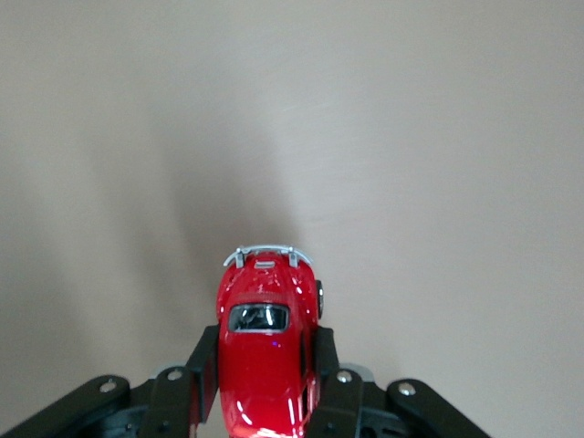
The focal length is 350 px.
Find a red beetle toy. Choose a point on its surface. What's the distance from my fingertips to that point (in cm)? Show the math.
Where the fingertips would meet: pixel (271, 349), depth ≈ 16.4 cm
Red beetle toy: pixel (270, 303), depth ≈ 13.5 cm
Ahead = object depth − fingertip depth = 13.5 − 16.4 = -2.9 cm
Right of the fingertips ≈ 0.2 cm
Down from the fingertips ≈ -2.8 cm
Total distance = √(ahead² + right² + down²) = √((-2.9)² + 0.2² + (-2.8)²) = 4.0 cm
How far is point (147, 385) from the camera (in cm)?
11.8
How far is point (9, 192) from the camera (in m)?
0.250
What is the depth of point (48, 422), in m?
0.095
